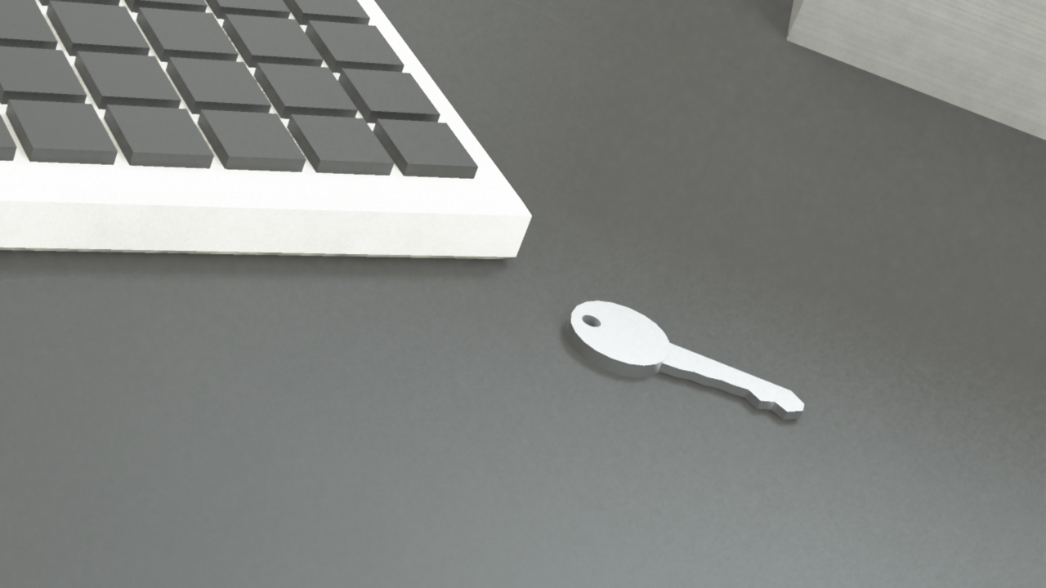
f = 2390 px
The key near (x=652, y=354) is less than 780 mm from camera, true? yes
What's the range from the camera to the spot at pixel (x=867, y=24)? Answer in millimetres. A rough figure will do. The camera is 616 mm from the spot at pixel (x=867, y=24).
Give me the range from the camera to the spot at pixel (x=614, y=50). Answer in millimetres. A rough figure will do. It's roughly 581 mm from the lens.
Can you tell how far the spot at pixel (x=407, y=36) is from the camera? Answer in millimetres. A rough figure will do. Its depth is about 550 mm.
